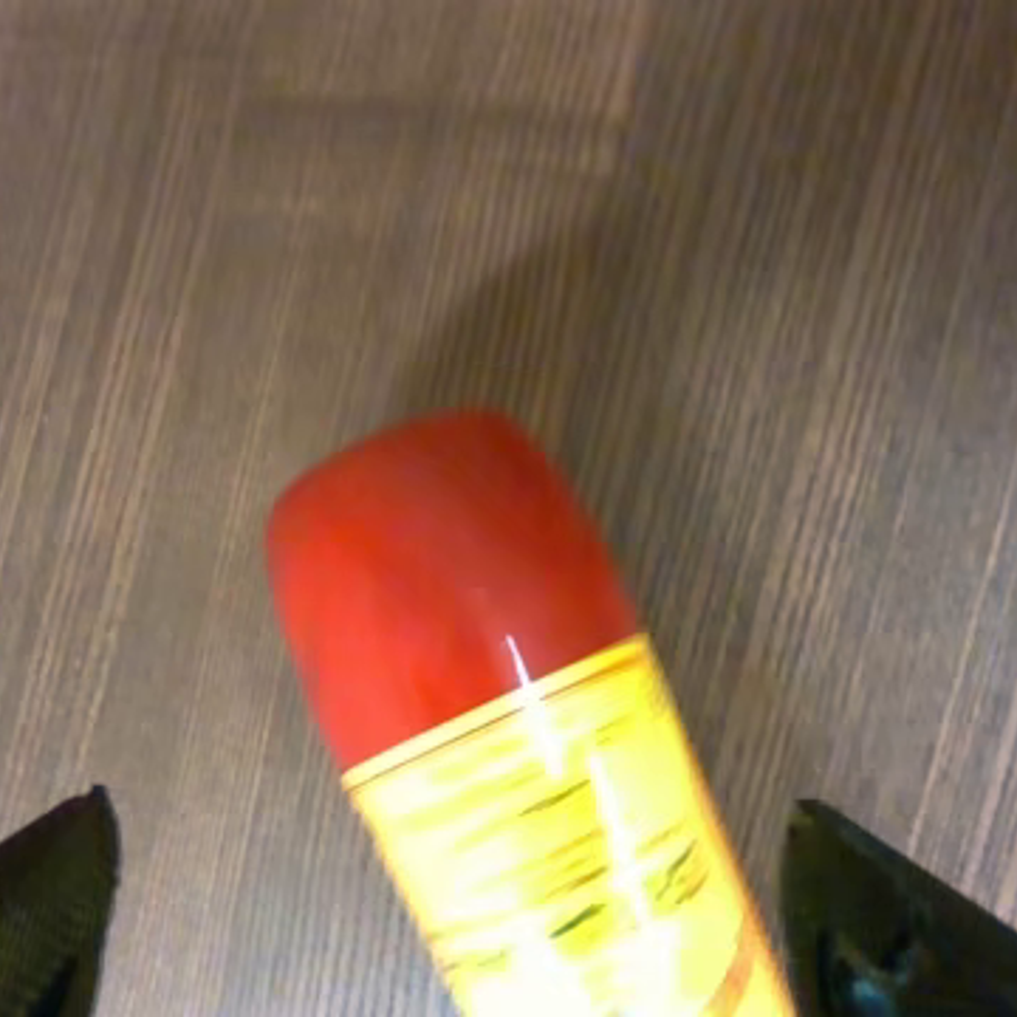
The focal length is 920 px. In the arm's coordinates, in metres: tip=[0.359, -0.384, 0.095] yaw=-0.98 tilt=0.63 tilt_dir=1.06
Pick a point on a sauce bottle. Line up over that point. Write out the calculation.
Sauce bottle: at (470, 648)
Going straight down, the gripper lands at: (538, 775)
Gap right in the image ≈ -0.010 m
Gap up in the image ≈ 0.019 m
Image right, in the arm's axes = (cos(yaw), sin(yaw)) = (cos(-0.98), sin(-0.98)) = (0.557, -0.830)
Image up, in the arm's axes = (-sin(yaw), cos(yaw)) = (0.830, 0.557)
Move = gap right · image right + gap up · image up = -0.010 · (0.557, -0.830) + 0.019 · (0.830, 0.557) = (0.010, 0.019) m
Goal = tip + move = (0.359, -0.384) + (0.010, 0.019) = (0.369, -0.365) m
Distance to move = √(0.010² + 0.019²) = 0.021 m
Lined up before moving (within 0.02 m)? 0.021 ≥ 0.02, so no
